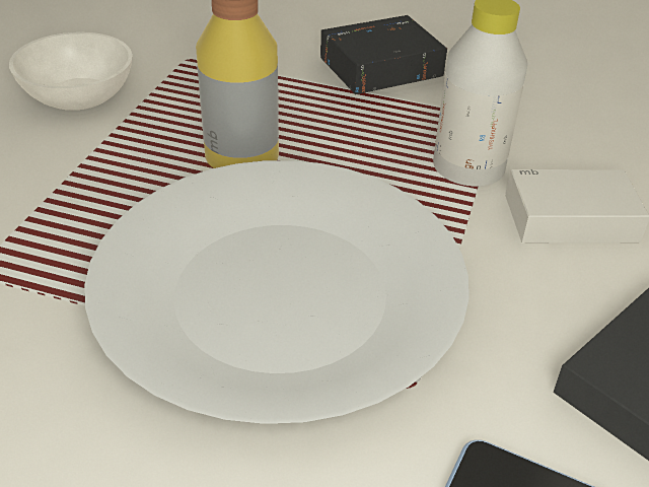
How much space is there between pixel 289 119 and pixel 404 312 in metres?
0.234

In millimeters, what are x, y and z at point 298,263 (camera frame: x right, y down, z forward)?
(-16, 12, 502)

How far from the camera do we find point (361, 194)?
1.760ft

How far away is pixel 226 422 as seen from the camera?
16.39 inches

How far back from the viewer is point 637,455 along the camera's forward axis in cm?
40.6

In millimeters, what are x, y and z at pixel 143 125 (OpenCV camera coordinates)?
(-140, -91, 624)

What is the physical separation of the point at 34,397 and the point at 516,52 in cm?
36.0

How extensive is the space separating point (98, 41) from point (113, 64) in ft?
0.075

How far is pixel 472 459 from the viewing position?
0.393 m

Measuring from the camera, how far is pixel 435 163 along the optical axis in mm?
590

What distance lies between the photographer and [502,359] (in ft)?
1.487

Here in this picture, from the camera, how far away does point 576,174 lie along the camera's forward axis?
554 mm

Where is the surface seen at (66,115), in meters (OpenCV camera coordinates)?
(-0.202, -0.100, 0.635)

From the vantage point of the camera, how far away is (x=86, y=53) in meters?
0.672

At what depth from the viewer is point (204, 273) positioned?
49.3cm

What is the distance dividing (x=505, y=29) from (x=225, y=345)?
0.877 ft

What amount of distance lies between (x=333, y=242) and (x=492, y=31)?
6.73 inches

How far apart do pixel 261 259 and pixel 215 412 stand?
0.444 ft
